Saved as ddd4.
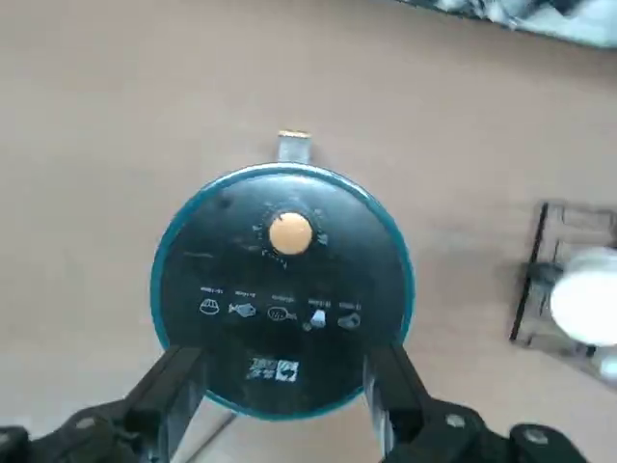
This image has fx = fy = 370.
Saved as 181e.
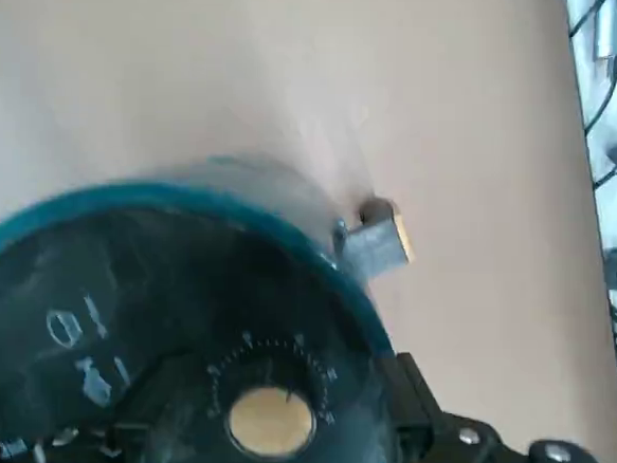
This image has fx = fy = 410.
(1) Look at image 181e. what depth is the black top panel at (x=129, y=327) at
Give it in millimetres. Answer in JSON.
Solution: {"answer_mm": 162}
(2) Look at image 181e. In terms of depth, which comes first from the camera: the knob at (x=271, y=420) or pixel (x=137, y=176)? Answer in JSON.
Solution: {"answer": "knob at (x=271, y=420)"}
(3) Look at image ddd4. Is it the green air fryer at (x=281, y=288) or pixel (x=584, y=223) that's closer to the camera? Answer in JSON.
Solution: {"answer": "green air fryer at (x=281, y=288)"}
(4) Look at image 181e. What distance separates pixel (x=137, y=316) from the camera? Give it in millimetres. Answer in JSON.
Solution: {"answer_mm": 161}
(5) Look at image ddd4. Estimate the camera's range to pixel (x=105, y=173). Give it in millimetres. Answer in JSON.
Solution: {"answer_mm": 533}
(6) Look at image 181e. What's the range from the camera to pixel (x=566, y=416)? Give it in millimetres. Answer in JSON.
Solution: {"answer_mm": 473}
